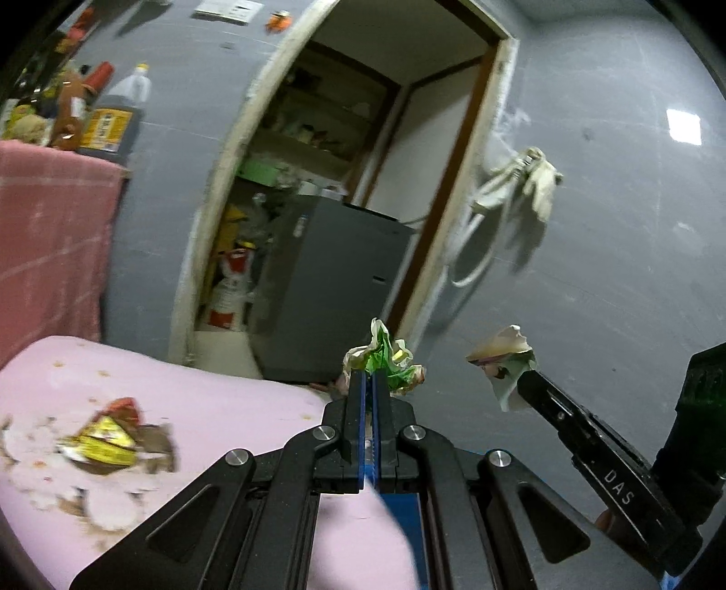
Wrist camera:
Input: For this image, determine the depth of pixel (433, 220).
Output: 37.3in
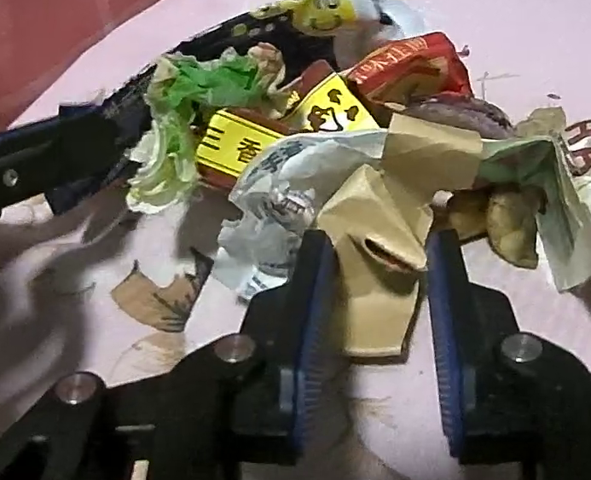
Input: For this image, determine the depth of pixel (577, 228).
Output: 4.6in
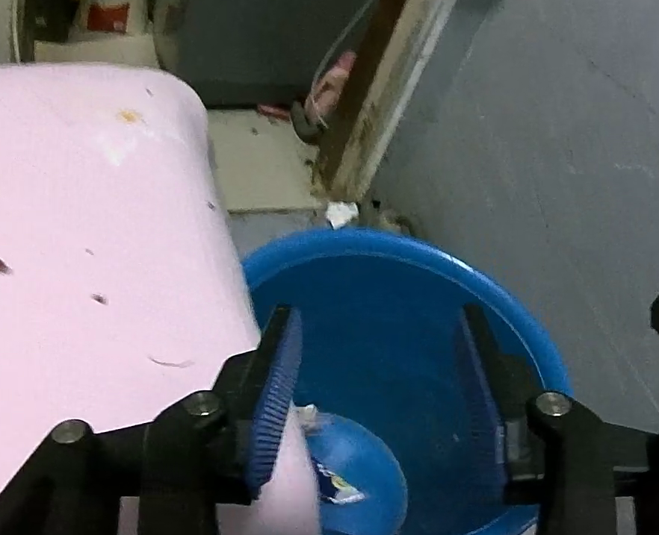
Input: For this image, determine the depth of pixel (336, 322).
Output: 17.2in
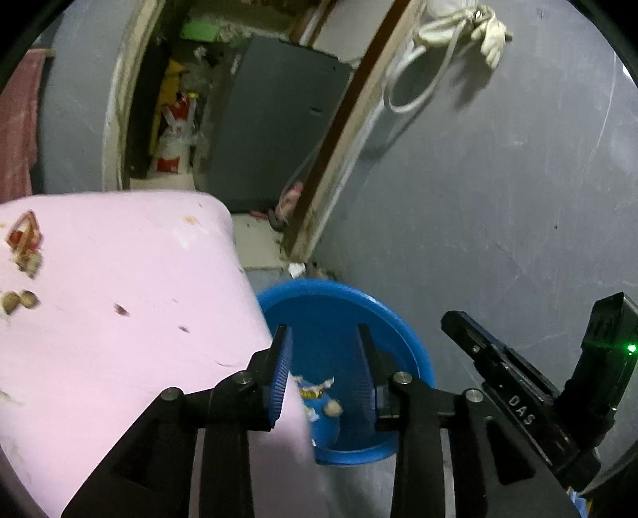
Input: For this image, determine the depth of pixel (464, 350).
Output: 5.7in
